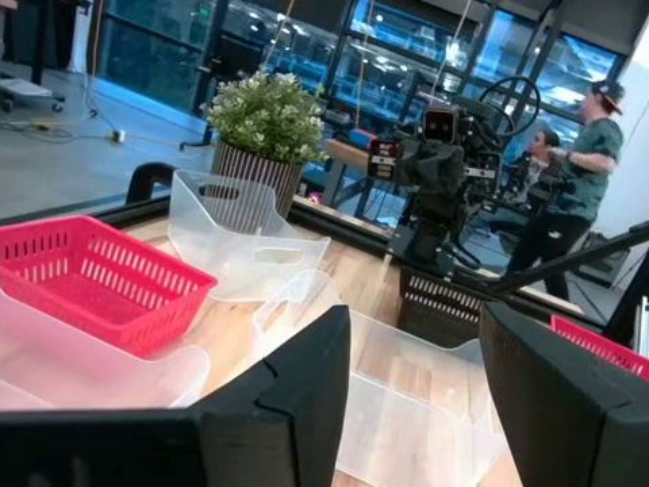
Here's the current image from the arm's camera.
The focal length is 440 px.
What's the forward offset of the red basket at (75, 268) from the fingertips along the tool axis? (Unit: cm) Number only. 27.6
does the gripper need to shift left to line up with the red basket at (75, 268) yes
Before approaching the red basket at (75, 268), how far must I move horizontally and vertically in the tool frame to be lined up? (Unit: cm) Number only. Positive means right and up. -29.1, -10.1
